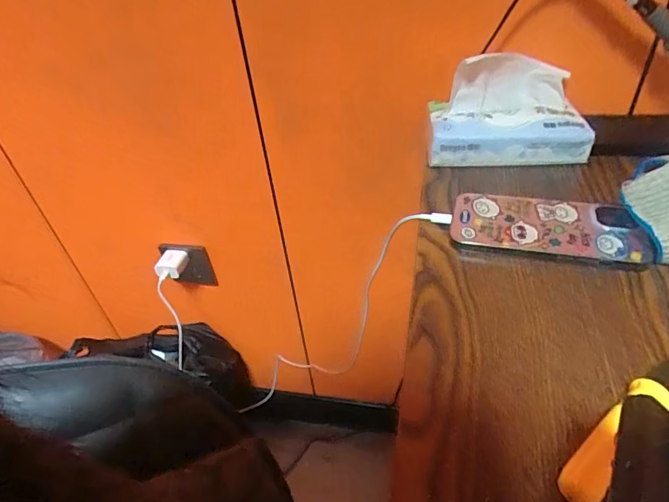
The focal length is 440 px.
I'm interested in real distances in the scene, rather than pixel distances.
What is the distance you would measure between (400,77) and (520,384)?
363 millimetres

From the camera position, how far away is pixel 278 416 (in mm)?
1008

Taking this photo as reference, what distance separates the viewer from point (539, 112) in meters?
0.41

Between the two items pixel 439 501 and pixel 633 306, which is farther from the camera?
pixel 633 306

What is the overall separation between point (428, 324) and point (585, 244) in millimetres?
139

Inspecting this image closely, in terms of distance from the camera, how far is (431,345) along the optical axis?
28.9 centimetres

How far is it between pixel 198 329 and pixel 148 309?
115 mm

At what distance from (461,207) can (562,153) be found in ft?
0.40

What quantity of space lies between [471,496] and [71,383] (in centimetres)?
43.5

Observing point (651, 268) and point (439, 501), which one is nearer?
point (439, 501)

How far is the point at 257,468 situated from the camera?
518 mm

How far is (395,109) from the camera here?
0.58 metres

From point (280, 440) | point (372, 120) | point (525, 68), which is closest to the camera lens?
point (525, 68)

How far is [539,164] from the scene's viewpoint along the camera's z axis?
424mm

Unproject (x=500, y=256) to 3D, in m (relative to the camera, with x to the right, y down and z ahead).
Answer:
(0.128, 0.004, 0.342)

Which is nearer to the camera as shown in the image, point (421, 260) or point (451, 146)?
point (421, 260)

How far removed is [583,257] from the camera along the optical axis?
32.7 centimetres

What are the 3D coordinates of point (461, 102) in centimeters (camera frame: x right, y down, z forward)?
(12.3, -14.4, 43.1)

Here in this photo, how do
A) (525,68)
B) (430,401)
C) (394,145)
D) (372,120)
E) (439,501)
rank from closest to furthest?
1. (439,501)
2. (430,401)
3. (525,68)
4. (372,120)
5. (394,145)

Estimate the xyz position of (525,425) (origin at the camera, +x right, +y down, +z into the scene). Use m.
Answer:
(0.106, 0.097, 0.247)

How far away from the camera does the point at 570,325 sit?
29.3cm

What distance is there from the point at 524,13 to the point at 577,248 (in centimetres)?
21.3

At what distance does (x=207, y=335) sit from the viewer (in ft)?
2.91
